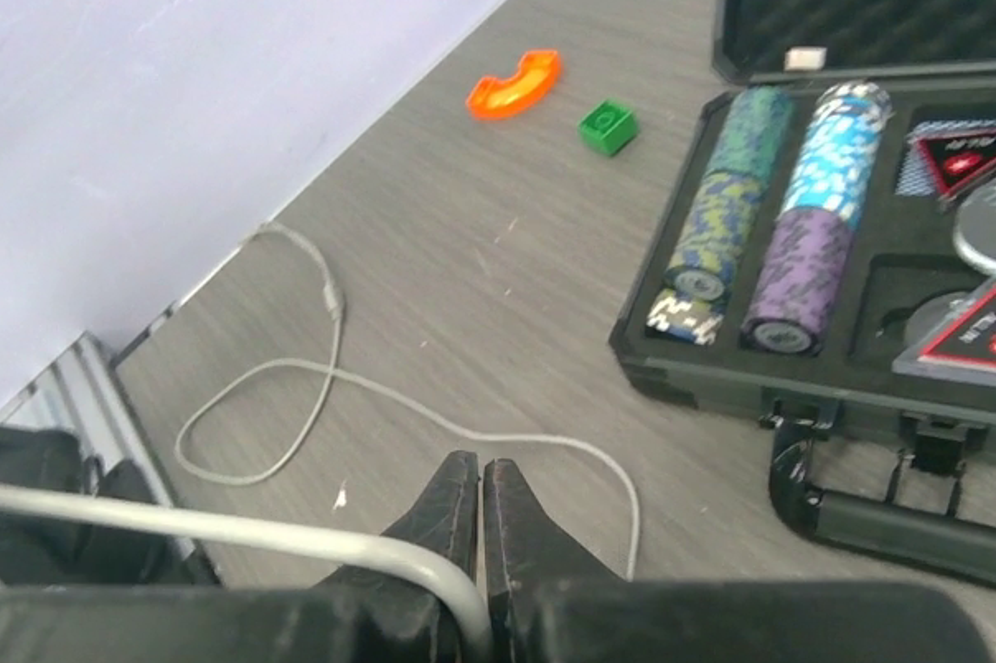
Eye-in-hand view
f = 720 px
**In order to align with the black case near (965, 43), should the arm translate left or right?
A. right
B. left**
A.

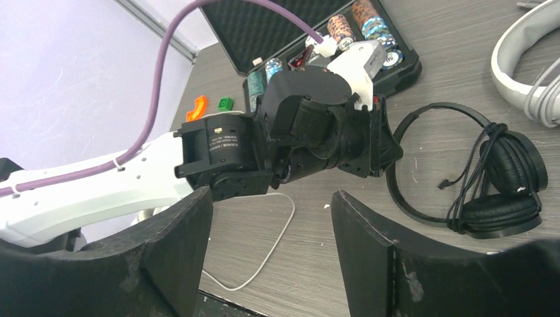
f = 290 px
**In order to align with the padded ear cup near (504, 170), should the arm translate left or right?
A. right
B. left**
A.

